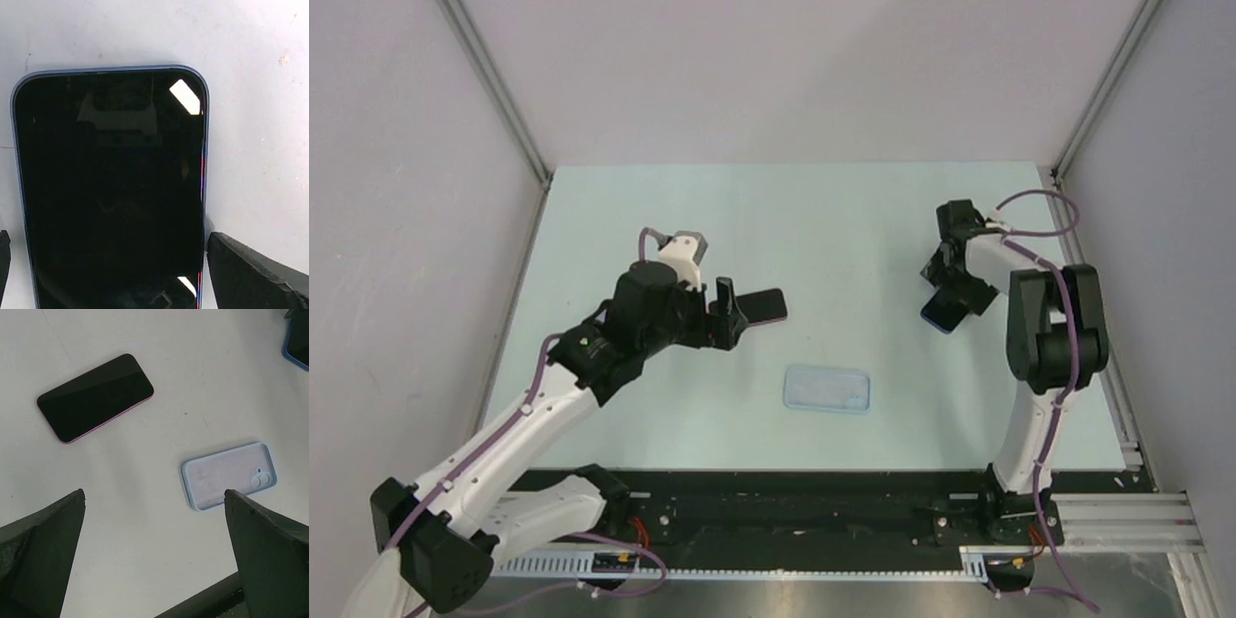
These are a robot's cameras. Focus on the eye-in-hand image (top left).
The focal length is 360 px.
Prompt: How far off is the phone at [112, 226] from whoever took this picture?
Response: 5.7in

